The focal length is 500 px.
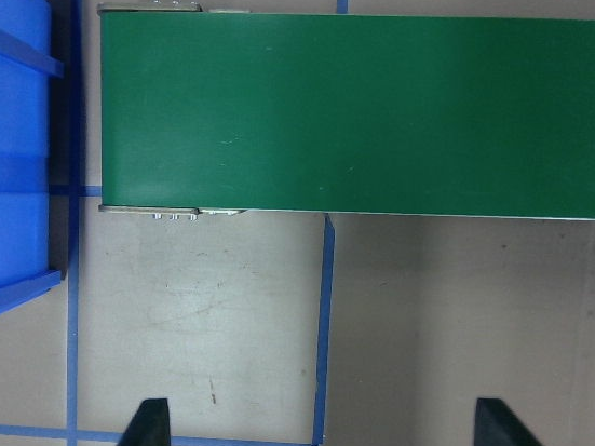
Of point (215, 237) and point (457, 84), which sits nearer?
point (457, 84)

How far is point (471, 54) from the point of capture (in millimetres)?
386

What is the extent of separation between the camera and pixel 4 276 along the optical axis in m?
0.391

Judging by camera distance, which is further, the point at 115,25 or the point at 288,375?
the point at 288,375

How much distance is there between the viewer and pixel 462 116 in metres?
0.390

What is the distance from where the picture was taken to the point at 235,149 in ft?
1.287

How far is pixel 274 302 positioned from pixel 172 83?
8.47 inches

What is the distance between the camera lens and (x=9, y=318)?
18.67 inches

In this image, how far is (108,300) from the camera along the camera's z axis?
1.550 feet

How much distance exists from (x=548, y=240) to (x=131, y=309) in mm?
394

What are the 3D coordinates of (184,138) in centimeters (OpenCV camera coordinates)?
(-8.9, -6.6, 39.2)

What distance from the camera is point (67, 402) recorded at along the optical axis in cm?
48.0

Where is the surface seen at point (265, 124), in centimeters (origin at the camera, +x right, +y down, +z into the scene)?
(-2.5, -7.7, 39.1)

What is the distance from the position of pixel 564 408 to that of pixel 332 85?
0.372 m

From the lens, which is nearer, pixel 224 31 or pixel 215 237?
pixel 224 31

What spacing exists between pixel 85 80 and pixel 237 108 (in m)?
0.166

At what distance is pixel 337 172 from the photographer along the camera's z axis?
393 mm

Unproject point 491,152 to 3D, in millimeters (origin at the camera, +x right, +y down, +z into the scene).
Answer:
(150, -54, 391)

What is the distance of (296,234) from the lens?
0.466 m

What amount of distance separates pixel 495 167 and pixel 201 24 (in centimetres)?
25.2

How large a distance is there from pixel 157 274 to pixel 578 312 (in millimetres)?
395
